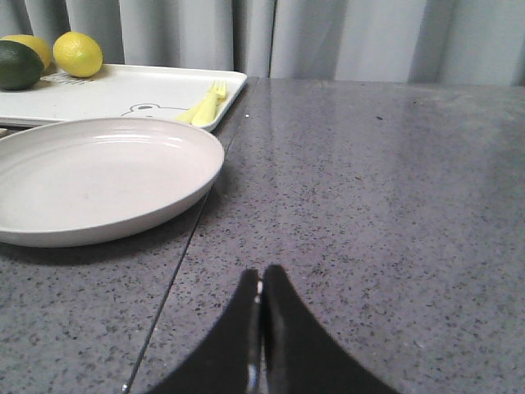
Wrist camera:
With the gripper as reference, the plate at pixel (88,180) sits to the left.
Along the tool axis, the plate at pixel (88,180) sits beyond the tool tip by 21.4 cm.
